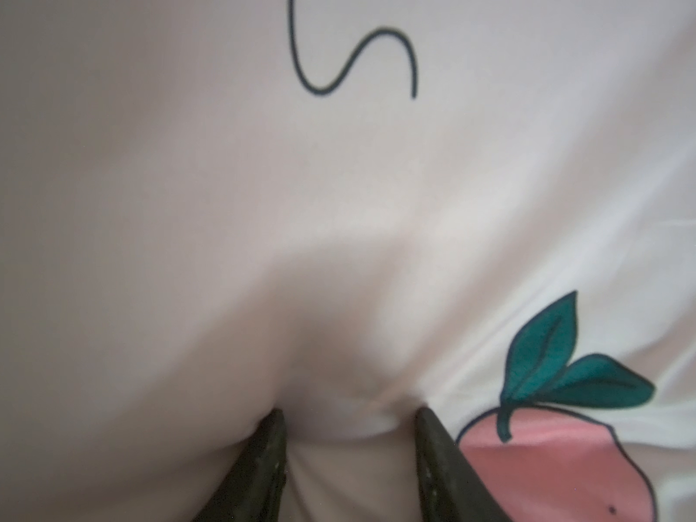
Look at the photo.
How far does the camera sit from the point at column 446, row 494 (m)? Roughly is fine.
Estimated at 0.07 metres.
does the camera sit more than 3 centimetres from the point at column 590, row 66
Yes
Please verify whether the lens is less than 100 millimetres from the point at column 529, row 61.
Yes
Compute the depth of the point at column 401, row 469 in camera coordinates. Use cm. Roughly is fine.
I'd estimate 10 centimetres.
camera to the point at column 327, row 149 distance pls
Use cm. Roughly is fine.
It's 7 centimetres away.
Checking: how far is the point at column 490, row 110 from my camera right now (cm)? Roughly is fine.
Roughly 7 centimetres.
